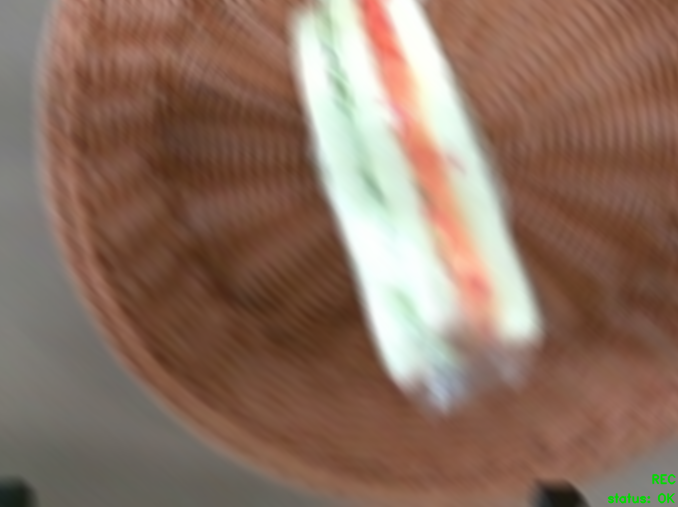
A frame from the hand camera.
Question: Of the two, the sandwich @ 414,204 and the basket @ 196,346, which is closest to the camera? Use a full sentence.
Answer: Of the sandwich @ 414,204 and the basket @ 196,346, nearest the camera position is the sandwich.

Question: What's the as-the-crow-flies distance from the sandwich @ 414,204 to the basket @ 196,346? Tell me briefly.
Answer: The distance from the sandwich @ 414,204 to the basket @ 196,346 is 13.1cm.

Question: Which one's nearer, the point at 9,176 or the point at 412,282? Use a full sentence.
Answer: Measured from the camera, the closer of the point at 9,176 and the point at 412,282 is the point at 412,282.

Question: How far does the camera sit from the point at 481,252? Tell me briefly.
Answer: From the lens, the point at 481,252 is about 26.3cm away.

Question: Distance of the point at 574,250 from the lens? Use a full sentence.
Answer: Relative to the camera, the point at 574,250 sits at a depth of 36.1cm.

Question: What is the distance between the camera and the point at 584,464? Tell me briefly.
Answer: Measured from the camera, the point at 584,464 is 34.3cm away.

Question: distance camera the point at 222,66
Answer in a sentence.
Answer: The camera's distance to the point at 222,66 comes out to 34.4cm.

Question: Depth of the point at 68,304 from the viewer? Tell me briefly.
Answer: The point at 68,304 lies at roughly 39.1cm from the camera.

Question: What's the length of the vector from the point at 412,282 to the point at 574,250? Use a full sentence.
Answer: The point at 412,282 and the point at 574,250 sit about 12.4cm from each other.

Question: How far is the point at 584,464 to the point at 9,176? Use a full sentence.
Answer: The direct distance between the point at 584,464 and the point at 9,176 works out to 27.3cm.

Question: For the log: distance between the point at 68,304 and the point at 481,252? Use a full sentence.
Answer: distance from the point at 68,304 to the point at 481,252 is roughly 21.3cm

